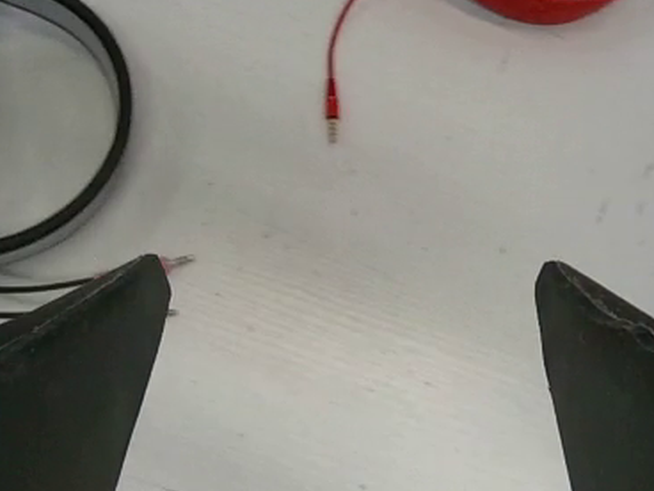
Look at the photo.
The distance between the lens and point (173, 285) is 351 mm.
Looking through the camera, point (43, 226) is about 324 mm away.
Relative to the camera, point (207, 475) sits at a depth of 335 mm.
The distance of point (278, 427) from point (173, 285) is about 86 mm.
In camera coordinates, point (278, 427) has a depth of 343 mm.
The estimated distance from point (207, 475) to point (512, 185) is 216 mm.
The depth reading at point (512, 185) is 380 mm.
